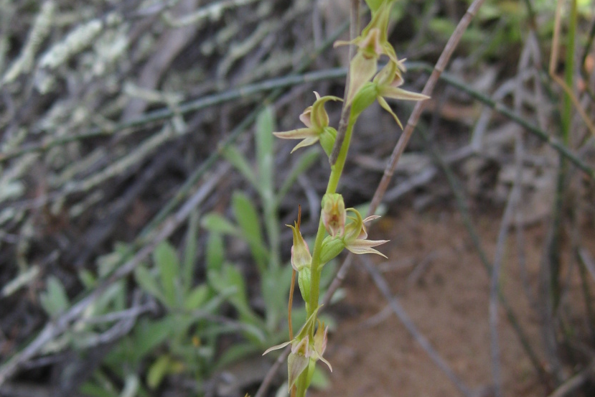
**Tell me the width of the green leaf seen at [265, 153] in the real world. Answer in cm. Digits only.**
0.7

**Whats the length of the green leaf seen at [265, 153]
Answer in cm. Digits only.**
4.0

**The small green plant seen at [188, 303] is how far from the green leaf seen at [265, 153], in cm? Digits only.**
7.0

**How far off is the green leaf seen at [265, 153] from whoever took this picture, in cm? Digits only.**
34.9

